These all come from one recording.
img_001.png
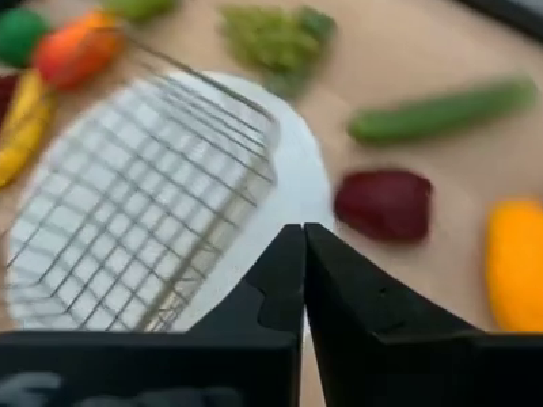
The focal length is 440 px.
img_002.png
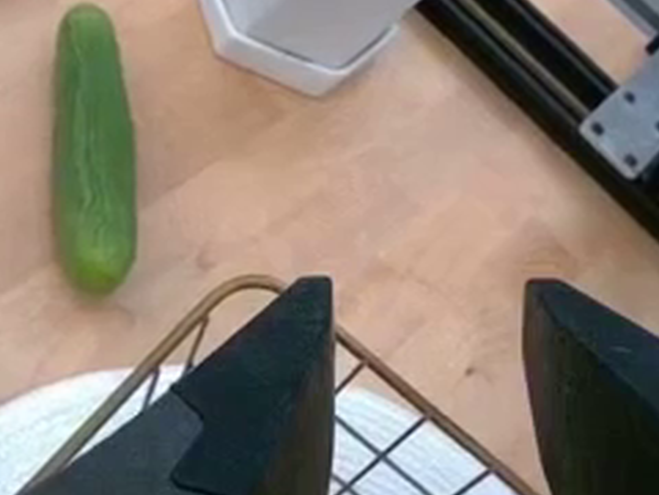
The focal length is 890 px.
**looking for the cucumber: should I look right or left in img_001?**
right

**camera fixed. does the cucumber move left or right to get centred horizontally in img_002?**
right

